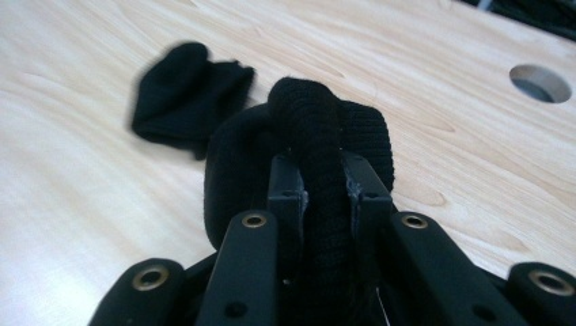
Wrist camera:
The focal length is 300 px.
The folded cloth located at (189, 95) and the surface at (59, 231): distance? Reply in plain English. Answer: They're about 11.4 centimeters apart.
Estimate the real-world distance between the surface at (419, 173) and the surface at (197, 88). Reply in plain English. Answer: Somewhere around 16.5 centimeters.
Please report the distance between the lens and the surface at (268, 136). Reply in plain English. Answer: I'd say 10.3 centimeters.
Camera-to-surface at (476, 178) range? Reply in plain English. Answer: I'd estimate 20.5 centimeters.
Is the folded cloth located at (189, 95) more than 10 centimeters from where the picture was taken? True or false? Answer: true
